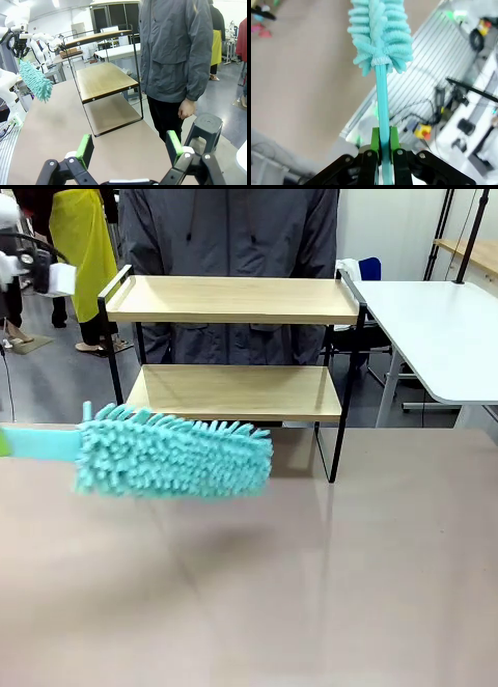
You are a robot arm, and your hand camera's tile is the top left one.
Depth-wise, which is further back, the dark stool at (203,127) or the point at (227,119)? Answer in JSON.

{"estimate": "point at (227,119)"}

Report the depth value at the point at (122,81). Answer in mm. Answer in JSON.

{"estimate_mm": 509}

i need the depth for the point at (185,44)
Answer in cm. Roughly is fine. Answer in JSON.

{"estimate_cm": 52}

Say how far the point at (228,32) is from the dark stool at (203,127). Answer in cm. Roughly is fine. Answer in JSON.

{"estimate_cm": 393}

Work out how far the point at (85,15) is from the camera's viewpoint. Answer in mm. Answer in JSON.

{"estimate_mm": 5743}

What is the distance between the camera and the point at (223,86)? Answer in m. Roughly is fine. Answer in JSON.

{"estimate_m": 2.17}

